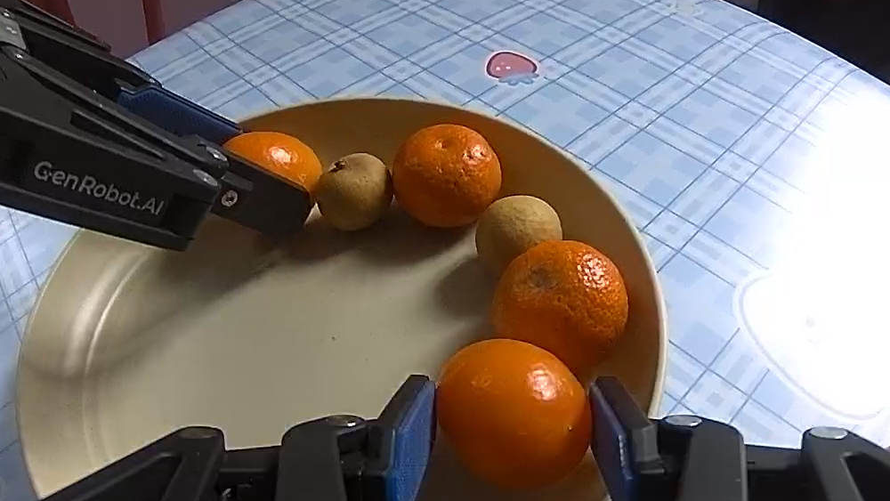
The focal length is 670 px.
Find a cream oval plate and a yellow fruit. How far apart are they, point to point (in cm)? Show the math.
Cream oval plate: at (243, 334), depth ≈ 19.9 cm
Yellow fruit: at (520, 222), depth ≈ 20.4 cm
Gap in the image plane ≈ 9.5 cm
Depth gap = 20.4 − 19.9 = 0.5 cm
Distance = √(gap in the image plane² + depth gap²) = √(9.5² + 0.5²) = 9.5 cm
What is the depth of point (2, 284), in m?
0.214
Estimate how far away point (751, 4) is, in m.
1.044
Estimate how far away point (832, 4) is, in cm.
97.3
